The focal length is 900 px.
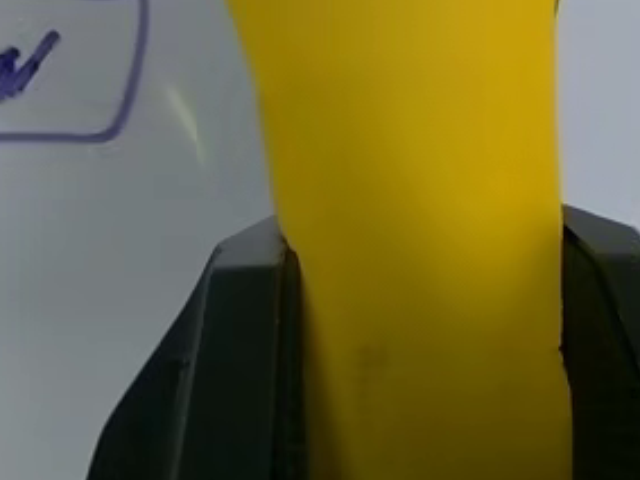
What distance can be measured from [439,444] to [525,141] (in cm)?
2.9

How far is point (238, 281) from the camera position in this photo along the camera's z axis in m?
0.078

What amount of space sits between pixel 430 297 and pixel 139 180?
0.099 m

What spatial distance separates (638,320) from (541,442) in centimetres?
1.7

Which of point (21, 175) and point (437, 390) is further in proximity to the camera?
point (21, 175)

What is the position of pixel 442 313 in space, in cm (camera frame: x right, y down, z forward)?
(1.1, 0.7, 8.1)

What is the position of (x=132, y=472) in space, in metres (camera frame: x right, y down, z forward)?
(-0.013, 0.016, 0.065)

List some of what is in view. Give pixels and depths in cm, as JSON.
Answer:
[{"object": "eraser", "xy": [408, 232], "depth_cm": 8.0}]

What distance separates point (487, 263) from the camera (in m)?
0.081

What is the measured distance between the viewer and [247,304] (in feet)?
0.247

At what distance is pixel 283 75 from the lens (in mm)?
82

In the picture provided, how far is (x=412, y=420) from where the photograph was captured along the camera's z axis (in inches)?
3.23

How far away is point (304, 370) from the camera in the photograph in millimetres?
83

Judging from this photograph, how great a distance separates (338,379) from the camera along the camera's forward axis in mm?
82

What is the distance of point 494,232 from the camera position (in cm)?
8.1

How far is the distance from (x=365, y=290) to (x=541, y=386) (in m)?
0.018
